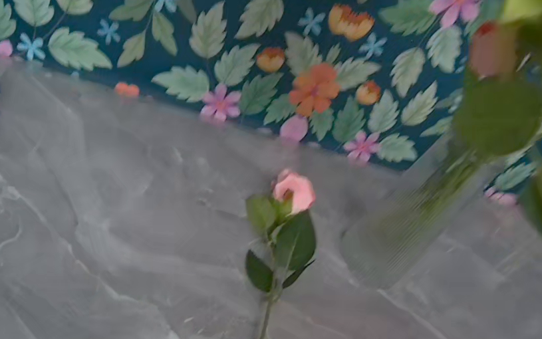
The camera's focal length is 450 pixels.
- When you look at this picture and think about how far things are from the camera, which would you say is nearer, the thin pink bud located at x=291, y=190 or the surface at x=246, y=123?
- Pretty sure it's the thin pink bud located at x=291, y=190.
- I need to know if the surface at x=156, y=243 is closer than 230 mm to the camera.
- no
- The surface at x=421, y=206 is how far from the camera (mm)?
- Depth: 495 mm.
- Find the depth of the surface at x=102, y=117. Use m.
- Depth: 0.550 m.
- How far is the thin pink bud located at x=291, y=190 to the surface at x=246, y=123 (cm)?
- 16.8 cm or so.
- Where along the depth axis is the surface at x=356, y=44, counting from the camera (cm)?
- Close to 61.1 cm.
